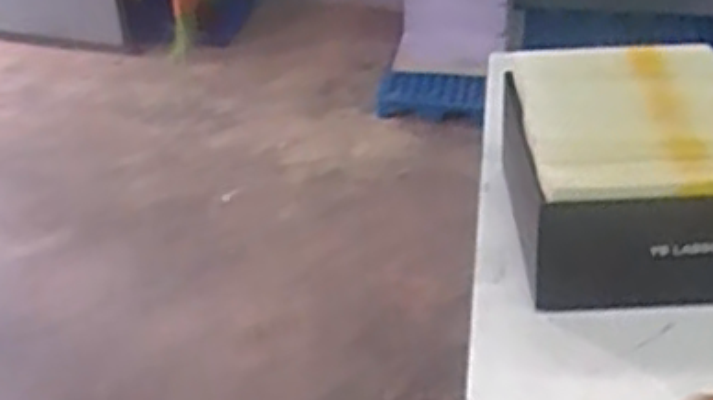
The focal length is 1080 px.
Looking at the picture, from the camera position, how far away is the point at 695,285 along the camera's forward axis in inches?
32.69

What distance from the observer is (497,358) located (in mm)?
809

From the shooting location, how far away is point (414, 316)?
1903mm

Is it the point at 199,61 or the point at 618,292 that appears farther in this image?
the point at 199,61

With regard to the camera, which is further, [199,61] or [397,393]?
[199,61]

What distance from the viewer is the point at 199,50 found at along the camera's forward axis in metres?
2.704

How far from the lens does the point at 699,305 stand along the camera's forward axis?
83.7cm

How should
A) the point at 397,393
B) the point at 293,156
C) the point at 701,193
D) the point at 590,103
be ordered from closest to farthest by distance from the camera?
the point at 701,193 → the point at 590,103 → the point at 397,393 → the point at 293,156

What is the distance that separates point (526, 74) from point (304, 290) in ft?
3.926

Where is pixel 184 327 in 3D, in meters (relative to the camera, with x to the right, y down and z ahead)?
(-0.311, 0.232, 1.983)

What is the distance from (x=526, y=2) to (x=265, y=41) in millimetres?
642

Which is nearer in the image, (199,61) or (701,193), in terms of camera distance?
(701,193)

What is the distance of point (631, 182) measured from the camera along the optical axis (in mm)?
791

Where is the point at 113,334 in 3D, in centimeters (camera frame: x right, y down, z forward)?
(-44.3, 24.7, 200.3)

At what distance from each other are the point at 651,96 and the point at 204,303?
4.243 ft

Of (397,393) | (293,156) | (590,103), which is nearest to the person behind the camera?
(590,103)

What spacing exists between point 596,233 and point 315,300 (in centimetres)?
124.7

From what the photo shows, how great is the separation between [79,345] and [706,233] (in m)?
1.433

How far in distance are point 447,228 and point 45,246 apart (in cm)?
82.0

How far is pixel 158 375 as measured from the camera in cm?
186.6

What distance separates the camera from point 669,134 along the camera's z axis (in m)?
0.842

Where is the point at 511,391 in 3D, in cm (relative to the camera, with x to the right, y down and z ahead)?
(11.5, 14.3, 79.1)

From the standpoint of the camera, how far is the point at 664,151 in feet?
2.694
